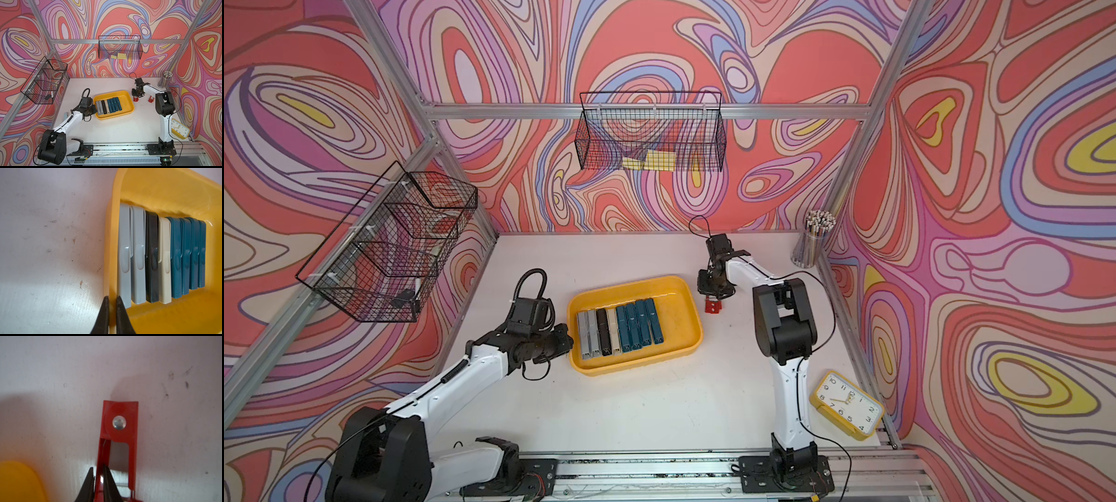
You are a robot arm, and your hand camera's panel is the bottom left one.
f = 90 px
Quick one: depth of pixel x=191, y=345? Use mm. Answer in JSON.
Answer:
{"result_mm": 82}
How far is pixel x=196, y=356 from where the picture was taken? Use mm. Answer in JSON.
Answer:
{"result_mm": 82}
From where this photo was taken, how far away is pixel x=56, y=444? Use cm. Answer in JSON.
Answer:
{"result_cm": 10.3}
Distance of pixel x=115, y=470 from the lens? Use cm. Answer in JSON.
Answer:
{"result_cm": 9.8}
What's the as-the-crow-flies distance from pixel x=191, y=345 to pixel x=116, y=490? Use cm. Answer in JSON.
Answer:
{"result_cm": 11.8}
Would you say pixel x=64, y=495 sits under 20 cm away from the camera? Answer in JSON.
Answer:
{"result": true}
